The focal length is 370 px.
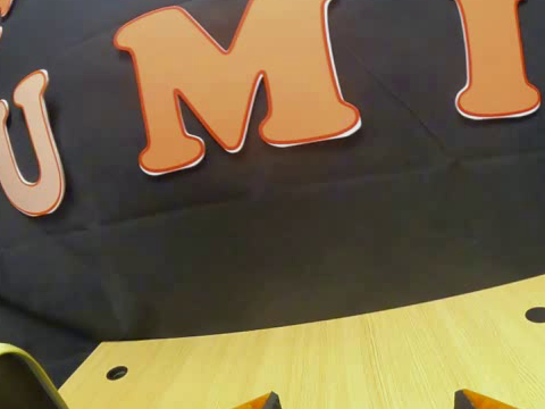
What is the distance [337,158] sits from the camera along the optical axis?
55.7 cm

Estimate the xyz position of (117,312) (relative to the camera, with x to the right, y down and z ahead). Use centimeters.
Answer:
(-34.6, 24.8, 70.7)

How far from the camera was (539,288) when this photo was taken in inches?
22.45

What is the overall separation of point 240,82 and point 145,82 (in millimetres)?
157

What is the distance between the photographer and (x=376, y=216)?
0.59 metres

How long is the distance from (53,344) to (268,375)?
55.5 centimetres

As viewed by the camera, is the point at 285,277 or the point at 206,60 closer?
the point at 206,60

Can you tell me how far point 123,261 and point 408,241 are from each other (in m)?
0.54

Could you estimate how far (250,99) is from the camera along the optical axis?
532 millimetres

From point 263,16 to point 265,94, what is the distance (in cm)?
14.1

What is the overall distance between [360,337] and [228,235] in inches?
12.35

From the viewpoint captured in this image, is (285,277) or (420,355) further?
(285,277)

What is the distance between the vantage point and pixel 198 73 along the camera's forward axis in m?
0.52

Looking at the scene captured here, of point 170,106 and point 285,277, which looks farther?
point 285,277

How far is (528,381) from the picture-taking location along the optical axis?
1.173ft

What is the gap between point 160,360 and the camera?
68.0cm

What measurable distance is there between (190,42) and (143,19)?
10.6 centimetres

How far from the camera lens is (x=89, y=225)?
0.64 m

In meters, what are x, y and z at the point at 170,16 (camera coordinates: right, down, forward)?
(-0.179, -0.336, 0.494)

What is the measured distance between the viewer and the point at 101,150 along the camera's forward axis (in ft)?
1.92

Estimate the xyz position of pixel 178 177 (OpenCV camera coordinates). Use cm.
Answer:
(-15.7, -5.1, 59.2)
